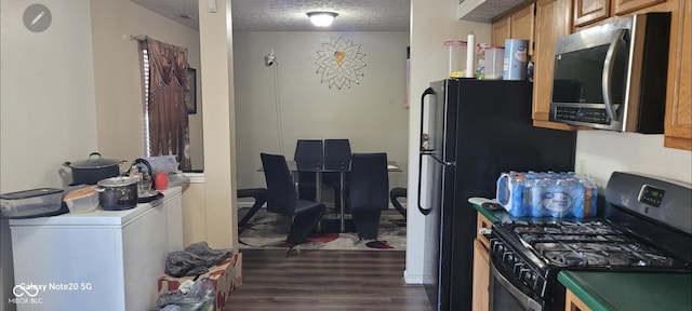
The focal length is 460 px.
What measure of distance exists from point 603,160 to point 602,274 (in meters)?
0.99

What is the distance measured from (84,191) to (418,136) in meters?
2.19

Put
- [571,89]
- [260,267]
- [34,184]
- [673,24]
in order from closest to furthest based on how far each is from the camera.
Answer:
[673,24] < [571,89] < [34,184] < [260,267]

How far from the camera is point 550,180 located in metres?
2.20

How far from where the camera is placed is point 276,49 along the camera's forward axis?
19.4 ft

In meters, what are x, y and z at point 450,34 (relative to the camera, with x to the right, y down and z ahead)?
(0.75, -0.87, 3.29)

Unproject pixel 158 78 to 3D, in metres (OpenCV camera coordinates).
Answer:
(-1.75, -0.72, 4.27)

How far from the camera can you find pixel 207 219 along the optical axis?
133 inches

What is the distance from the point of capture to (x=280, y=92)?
5.97 meters

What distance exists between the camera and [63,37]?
8.74 ft

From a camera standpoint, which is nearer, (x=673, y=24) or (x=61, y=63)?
(x=673, y=24)

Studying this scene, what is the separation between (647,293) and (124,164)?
3.67m

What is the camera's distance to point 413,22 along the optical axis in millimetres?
3291

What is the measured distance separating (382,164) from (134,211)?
2489mm

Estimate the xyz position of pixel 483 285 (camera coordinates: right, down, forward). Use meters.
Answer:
(0.68, 0.64, 2.24)

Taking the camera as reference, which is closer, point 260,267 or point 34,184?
point 34,184

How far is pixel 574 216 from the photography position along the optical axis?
83.4 inches

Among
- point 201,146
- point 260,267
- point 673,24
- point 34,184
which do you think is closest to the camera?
point 673,24

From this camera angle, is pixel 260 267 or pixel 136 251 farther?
pixel 260 267

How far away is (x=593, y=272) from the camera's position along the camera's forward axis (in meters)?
1.43

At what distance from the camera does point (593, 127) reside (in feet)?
5.67

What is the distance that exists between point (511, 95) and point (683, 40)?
118cm

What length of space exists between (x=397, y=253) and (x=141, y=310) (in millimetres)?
2363
